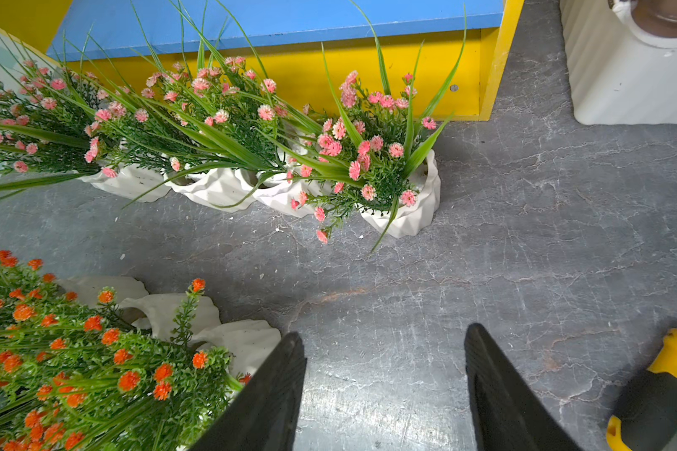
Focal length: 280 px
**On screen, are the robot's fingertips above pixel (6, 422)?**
yes

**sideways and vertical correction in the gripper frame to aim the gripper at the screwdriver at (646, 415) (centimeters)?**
right by 20.4 centimeters, down by 15.1 centimeters

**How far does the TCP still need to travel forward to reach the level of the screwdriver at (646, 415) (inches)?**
around 2.4 inches

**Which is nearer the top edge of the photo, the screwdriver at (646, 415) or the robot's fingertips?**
the robot's fingertips

